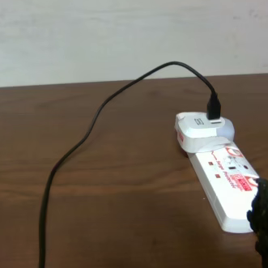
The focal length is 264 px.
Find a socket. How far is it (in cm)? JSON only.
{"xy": [222, 171], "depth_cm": 31.3}
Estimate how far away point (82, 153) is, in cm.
39.4
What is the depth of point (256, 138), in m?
0.404
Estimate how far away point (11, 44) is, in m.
0.574
